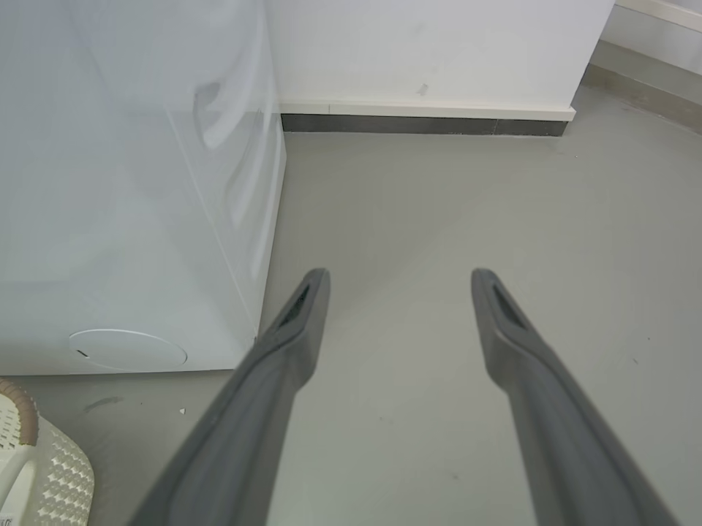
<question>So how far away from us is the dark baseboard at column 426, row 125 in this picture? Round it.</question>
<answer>~0.84 m</answer>
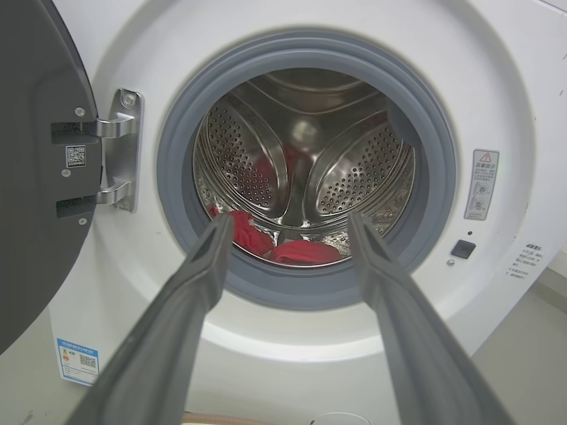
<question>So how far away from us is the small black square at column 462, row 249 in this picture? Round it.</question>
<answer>~0.34 m</answer>
